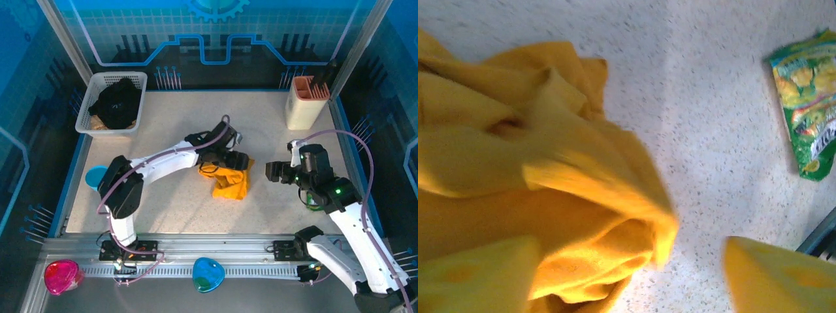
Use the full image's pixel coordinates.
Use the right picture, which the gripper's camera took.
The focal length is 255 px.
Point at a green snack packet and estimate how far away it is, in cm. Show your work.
Pixel: (803, 110)
Opposite edges: (800, 41), (800, 175)
Apparent size = 175 − 41 = 134 px
Actual size ≈ 16.8 cm
Distance = focal length × actual size ÷ apparent size = 255 × 16.8 ÷ 134 = 32.0 cm
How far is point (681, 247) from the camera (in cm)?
24.9
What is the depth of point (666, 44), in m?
0.237
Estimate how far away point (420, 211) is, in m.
0.101
